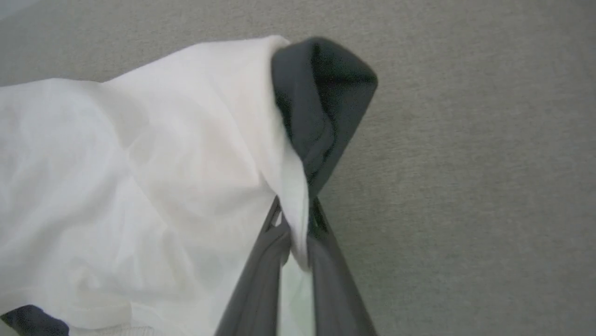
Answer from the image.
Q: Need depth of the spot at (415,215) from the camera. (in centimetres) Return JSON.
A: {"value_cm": 14.2}
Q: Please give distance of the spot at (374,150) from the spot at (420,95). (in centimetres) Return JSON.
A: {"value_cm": 4.9}
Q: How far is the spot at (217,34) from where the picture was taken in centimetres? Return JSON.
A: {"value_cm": 20.7}
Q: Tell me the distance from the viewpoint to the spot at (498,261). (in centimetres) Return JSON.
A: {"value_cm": 12.0}
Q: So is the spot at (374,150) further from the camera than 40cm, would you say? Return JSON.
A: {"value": false}
